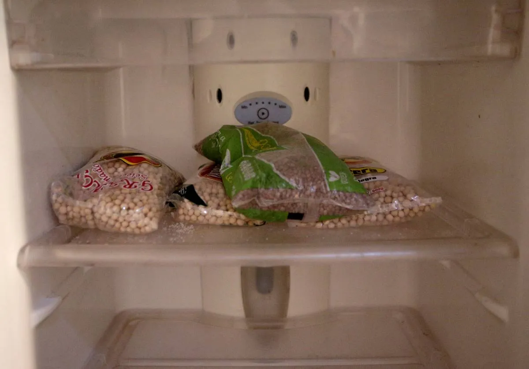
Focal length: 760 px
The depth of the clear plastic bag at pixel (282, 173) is seventy-nine centimetres.
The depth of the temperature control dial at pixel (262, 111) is ninety-six centimetres.
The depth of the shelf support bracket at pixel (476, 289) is eighty-four centimetres.
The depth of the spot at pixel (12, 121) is seventy-six centimetres.
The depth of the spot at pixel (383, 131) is one hundred five centimetres.
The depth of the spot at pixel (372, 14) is seventy-six centimetres.
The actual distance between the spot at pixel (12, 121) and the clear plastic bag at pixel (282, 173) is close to twenty-eight centimetres.
